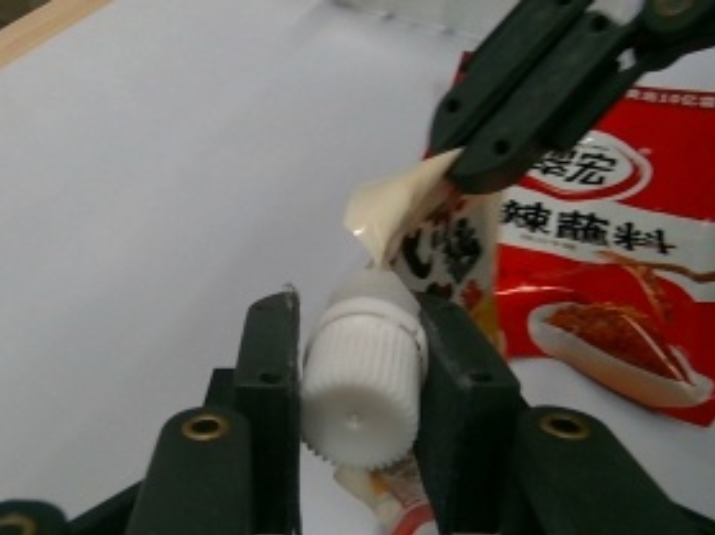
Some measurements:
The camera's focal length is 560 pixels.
Operator: If the camera stays put, does the red pouch need to go right or left to end up horizontally centred?
Robot: Left
Operator: Given the white screw cap seen at <365, 367>, is the red pouch left or right of it in the image?
Robot: Right
Operator: Considering only the image's vertical axis, to reach the red pouch, which way does the white screw cap seen at <365, 367> need to move?
Robot: Up
